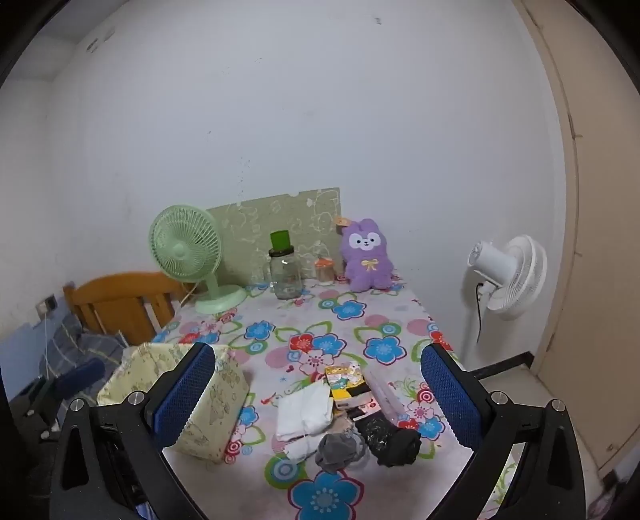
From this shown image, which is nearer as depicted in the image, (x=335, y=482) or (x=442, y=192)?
(x=335, y=482)

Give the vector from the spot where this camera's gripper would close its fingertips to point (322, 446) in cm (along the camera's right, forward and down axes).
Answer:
(0.4, 9.1, 15.1)

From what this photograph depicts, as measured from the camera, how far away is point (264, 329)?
0.559m

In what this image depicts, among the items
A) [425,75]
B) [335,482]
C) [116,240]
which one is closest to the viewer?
[335,482]

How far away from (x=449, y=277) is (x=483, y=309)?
184 mm

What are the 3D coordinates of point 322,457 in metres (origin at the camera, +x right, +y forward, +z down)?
(0.005, 0.221, 0.205)

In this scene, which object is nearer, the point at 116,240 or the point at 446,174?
the point at 446,174

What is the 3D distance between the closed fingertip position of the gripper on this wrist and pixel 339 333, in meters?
0.388

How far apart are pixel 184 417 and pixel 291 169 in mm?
736

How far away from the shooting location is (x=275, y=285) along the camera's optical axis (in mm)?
687

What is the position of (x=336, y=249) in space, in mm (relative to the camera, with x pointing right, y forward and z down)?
(61, 793, -78)

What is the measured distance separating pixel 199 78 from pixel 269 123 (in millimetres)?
340

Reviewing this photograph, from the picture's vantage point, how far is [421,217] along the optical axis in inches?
29.40

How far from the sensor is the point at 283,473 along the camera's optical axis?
8.91 inches

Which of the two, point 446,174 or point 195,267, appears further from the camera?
point 446,174

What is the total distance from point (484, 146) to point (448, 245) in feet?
1.327

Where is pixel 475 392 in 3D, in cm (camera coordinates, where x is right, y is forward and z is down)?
(5.4, 6.5, 4.1)

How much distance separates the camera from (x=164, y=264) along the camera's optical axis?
578mm

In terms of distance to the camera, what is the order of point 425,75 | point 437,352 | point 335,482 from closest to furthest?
point 437,352
point 335,482
point 425,75

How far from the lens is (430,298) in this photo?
2.783ft

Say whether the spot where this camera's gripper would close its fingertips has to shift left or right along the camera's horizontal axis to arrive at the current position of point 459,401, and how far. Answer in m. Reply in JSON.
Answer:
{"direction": "right", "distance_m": 0.049}

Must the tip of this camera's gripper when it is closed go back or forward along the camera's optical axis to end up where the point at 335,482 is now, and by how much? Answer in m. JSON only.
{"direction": "forward", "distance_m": 0.080}

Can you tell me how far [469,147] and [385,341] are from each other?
0.716 m

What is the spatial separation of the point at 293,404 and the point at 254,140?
28.19 inches

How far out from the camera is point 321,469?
230 mm

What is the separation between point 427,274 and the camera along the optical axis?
2.675 feet

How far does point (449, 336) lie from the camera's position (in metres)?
0.909
